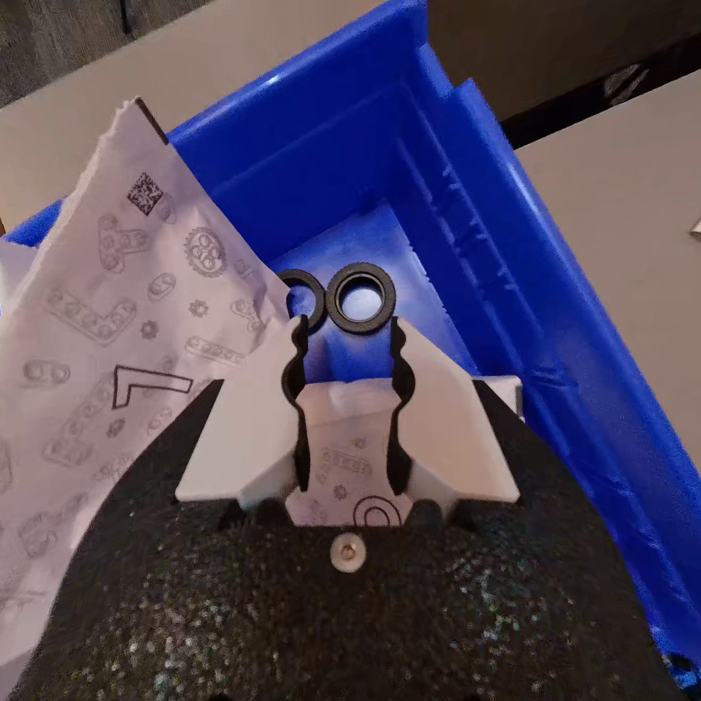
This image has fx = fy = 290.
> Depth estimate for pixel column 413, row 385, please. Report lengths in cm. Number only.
9.4
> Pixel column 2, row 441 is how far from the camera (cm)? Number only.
7.8
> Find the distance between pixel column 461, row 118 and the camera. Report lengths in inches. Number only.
3.9
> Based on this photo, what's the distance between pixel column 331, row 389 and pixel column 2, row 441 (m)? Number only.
0.122
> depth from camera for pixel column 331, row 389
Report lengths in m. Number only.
0.169
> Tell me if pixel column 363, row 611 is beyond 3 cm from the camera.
Yep
